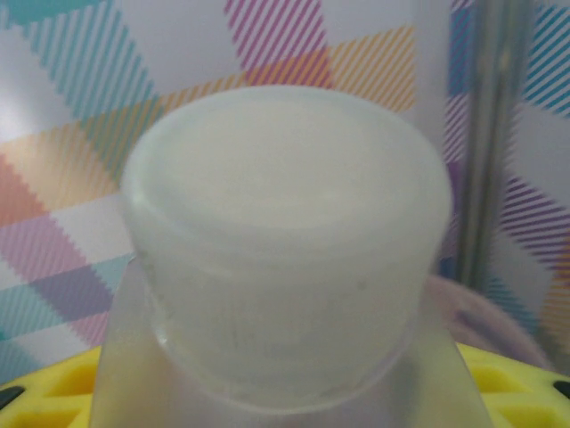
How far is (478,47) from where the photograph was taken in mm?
360

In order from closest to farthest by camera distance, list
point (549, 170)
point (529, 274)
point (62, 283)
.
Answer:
point (549, 170) → point (529, 274) → point (62, 283)

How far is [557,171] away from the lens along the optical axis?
0.347 m

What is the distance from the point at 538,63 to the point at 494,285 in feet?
1.040

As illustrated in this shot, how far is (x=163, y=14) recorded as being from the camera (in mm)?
310

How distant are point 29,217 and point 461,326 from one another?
0.499 m

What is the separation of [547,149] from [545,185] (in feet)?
0.129

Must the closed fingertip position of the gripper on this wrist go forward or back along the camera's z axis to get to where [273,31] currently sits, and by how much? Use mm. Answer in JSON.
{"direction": "forward", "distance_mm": 238}

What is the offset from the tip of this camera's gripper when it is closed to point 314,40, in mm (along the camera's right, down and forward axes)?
(32, -205, 247)

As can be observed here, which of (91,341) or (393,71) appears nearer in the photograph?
(393,71)

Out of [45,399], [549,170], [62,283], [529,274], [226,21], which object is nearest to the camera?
[45,399]

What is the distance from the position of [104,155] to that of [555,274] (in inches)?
20.20

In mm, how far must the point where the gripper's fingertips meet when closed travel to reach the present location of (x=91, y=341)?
556

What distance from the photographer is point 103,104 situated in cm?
34.5

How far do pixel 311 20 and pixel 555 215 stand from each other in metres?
0.320

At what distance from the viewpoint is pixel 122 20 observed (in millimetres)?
308

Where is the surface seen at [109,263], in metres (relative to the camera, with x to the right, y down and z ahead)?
(-0.225, 0.063, 0.456)

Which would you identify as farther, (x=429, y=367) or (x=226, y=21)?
(x=226, y=21)

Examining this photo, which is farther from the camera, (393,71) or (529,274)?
(529,274)

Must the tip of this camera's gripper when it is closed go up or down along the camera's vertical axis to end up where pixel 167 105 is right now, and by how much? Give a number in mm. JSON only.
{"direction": "up", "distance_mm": 146}

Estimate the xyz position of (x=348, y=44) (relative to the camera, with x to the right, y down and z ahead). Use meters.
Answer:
(0.067, -0.170, 0.346)

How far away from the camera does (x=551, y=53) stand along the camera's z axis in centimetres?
31.6

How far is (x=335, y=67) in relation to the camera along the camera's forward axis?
1.171 feet

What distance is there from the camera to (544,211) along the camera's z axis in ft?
1.239

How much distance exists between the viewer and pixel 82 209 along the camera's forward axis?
407 millimetres

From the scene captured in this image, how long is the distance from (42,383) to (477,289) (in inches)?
23.98

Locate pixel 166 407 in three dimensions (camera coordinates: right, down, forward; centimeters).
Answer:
(-1.9, 3.2, 5.8)
